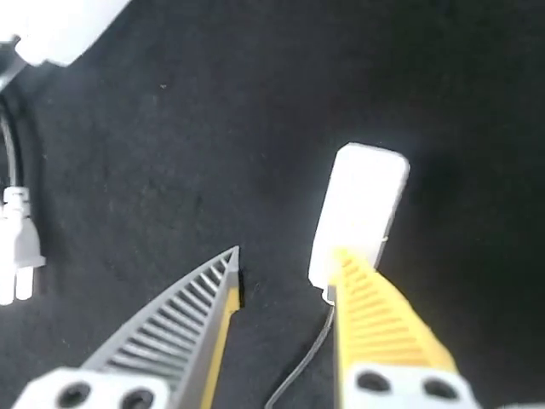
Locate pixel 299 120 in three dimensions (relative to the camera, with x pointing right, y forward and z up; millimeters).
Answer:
(15, 158, 32)

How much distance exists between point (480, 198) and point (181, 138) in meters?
0.121

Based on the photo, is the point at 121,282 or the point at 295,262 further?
the point at 121,282

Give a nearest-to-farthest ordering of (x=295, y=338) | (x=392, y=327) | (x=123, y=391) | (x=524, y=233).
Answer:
(x=123, y=391), (x=392, y=327), (x=524, y=233), (x=295, y=338)

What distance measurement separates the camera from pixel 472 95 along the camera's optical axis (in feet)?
0.467

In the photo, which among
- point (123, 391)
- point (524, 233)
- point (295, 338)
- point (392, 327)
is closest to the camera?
point (123, 391)

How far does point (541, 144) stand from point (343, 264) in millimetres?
86

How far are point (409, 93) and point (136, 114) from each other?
11.5cm

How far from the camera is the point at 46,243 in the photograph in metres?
0.189

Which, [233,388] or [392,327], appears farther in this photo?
[233,388]

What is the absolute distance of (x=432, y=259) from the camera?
148 millimetres

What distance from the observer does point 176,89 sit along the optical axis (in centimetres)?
16.9

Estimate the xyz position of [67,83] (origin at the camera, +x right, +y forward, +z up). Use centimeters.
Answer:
(-9.2, 18.2, 5.5)

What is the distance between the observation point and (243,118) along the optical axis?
0.163 m

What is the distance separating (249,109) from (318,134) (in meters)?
0.031

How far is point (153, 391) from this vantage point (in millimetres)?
72

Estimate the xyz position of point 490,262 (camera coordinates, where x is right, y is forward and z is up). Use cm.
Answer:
(8.4, 14.4, -2.3)

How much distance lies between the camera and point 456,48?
0.143 m

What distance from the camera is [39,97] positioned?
0.187 m

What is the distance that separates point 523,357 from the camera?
0.475ft

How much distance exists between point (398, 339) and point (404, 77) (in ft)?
0.330

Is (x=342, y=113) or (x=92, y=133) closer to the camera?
(x=342, y=113)

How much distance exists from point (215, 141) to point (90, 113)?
2.47 inches
